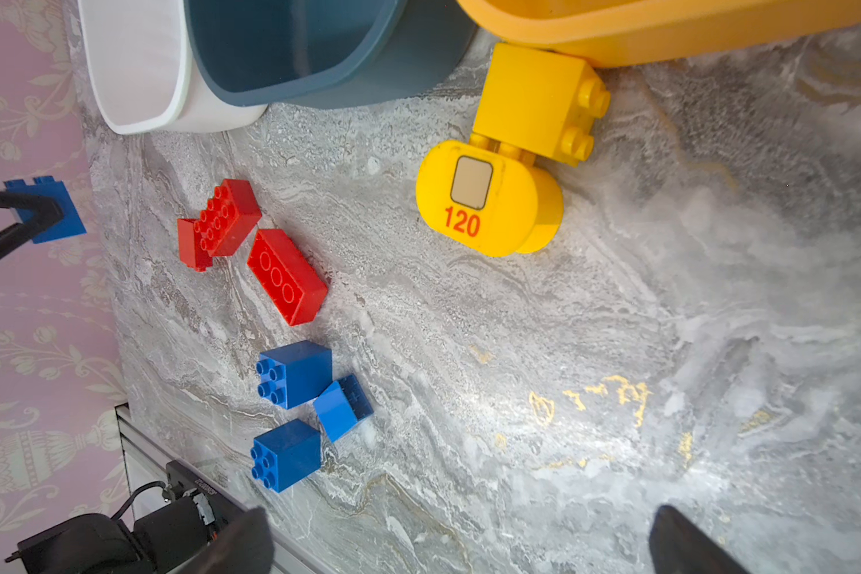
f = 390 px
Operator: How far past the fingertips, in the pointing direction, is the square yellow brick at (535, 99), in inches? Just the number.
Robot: 4.0
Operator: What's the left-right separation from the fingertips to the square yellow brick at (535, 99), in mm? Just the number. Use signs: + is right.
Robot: 32
